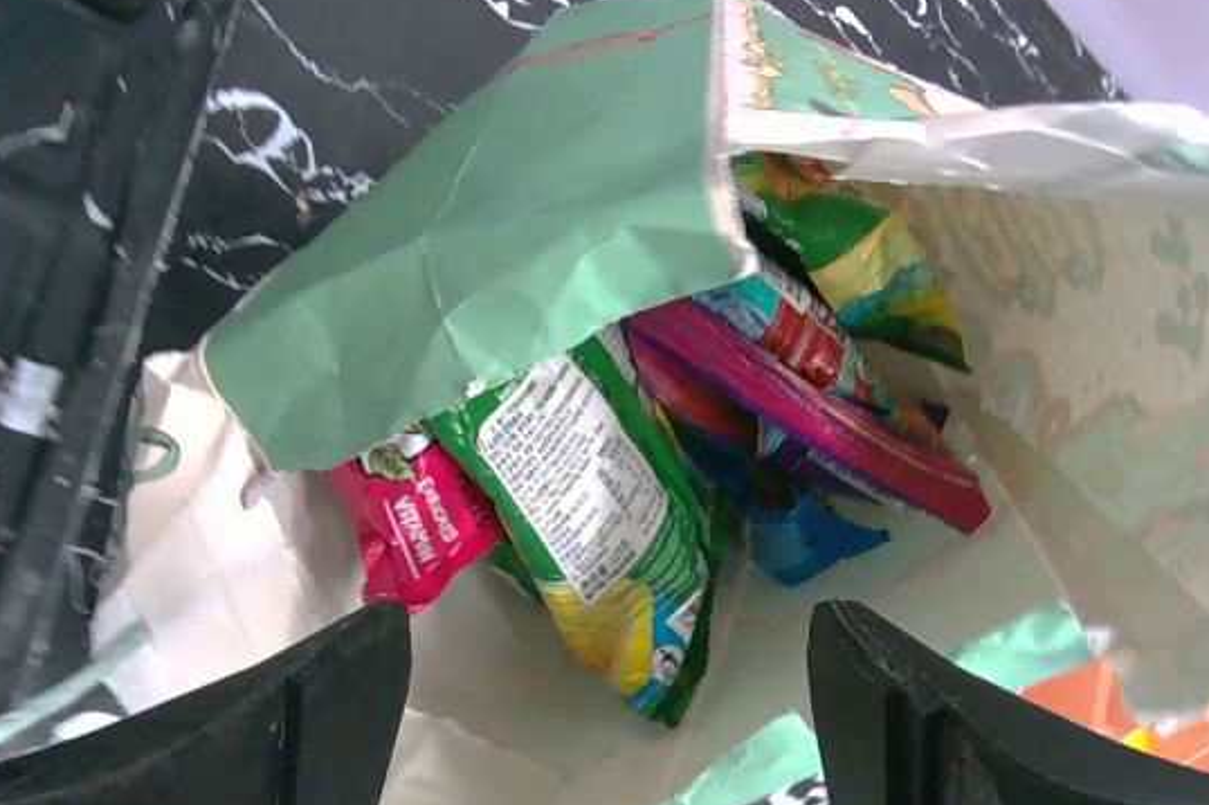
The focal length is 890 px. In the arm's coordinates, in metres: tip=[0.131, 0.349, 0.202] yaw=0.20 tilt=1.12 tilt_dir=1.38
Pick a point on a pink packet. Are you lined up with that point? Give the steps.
Pink packet: at (423, 518)
Going straight down, the gripper lands at: (277, 611)
Error right in the picture ≈ -0.001 m
Error up in the picture ≈ 0.022 m
Picture right, in the arm's axes = (cos(yaw), sin(yaw)) = (cos(0.20), sin(0.20)) = (0.980, 0.199)
Picture up, in the arm's axes = (-sin(yaw), cos(yaw)) = (-0.199, 0.980)
Move = error right × picture right + error up × picture up = -0.001 × (0.980, 0.199) + 0.022 × (-0.199, 0.980) = (-0.005, 0.021) m
Goal = tip + move = (0.131, 0.349) + (-0.005, 0.021) = (0.126, 0.370) m
Length of the move = √((-0.005)² + 0.021²) = 0.022 m
Lined up (within 0.02 m)? 0.022 ≥ 0.02, so no
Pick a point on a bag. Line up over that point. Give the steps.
Bag: at (434, 286)
Going straight down, the gripper lands at: (277, 611)
Error right in the picture ≈ -0.027 m (as if seen from straight overhead; perspective puts the point's pixel right of the landing spot)
Error up in the picture ≈ 0.054 m
Picture right, in the arm's axes = (cos(yaw), sin(yaw)) = (cos(0.20), sin(0.20)) = (0.980, 0.199)
Picture up, in the arm's axes = (-sin(yaw), cos(yaw)) = (-0.199, 0.980)
Move = error right × picture right + error up × picture up = -0.027 × (0.980, 0.199) + 0.054 × (-0.199, 0.980) = (-0.037, 0.048) m
Goal = tip + move = (0.131, 0.349) + (-0.037, 0.048) = (0.094, 0.397) m
Length of the move = √((-0.037)² + 0.048²) = 0.061 m
Already lined up (within 0.02 m)? 0.061 ≥ 0.02, so no
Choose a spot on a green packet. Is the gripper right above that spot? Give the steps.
Green packet: at (578, 466)
Going straight down, the gripper lands at: (277, 611)
Error right in the picture ≈ 0.032 m
Error up in the picture ≈ 0.035 m
Picture right, in the arm's axes = (cos(yaw), sin(yaw)) = (cos(0.20), sin(0.20)) = (0.980, 0.199)
Picture up, in the arm's axes = (-sin(yaw), cos(yaw)) = (-0.199, 0.980)
Move = error right × picture right + error up × picture up = 0.032 × (0.980, 0.199) + 0.035 × (-0.199, 0.980) = (0.024, 0.041) m
Goal = tip + move = (0.131, 0.349) + (0.024, 0.041) = (0.155, 0.390) m
Length of the move = √(0.024² + 0.041²) = 0.048 m
Lined up (within 0.02 m)? 0.048 ≥ 0.02, so no
